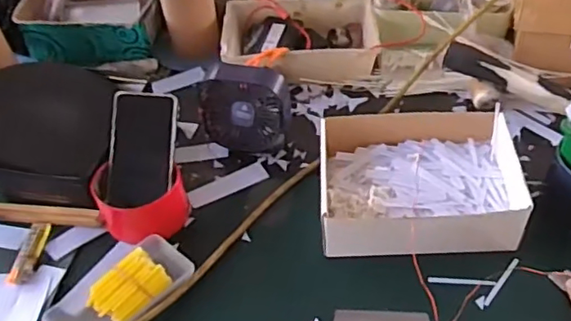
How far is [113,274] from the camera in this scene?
0.660 m

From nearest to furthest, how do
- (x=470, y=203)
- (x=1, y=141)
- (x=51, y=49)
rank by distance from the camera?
(x=470, y=203), (x=1, y=141), (x=51, y=49)

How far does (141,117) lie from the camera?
28.79 inches

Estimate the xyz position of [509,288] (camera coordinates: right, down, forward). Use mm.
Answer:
(266, 152, 613)

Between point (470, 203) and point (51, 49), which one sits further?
point (51, 49)

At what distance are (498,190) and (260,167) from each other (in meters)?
0.335

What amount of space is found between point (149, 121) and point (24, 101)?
206 mm

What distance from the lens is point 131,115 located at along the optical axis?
735mm

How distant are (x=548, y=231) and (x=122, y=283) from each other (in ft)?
1.732

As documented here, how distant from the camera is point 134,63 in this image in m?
0.990

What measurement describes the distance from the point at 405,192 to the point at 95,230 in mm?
405

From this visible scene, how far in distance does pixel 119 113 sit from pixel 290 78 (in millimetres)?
286

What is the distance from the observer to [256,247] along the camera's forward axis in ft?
2.298

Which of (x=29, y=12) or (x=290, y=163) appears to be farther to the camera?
(x=29, y=12)

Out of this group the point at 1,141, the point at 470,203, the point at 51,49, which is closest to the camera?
the point at 470,203

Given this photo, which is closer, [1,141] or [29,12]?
[1,141]

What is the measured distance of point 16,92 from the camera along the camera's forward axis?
0.819m

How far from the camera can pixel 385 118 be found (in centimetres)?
78.3

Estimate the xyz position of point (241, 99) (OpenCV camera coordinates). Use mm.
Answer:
(-56, -82, 797)

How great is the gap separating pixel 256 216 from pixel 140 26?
433 millimetres

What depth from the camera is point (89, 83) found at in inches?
34.21

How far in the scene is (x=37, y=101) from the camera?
2.714 ft

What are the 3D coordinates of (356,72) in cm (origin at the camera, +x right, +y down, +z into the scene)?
(12.3, -14.3, 93.1)
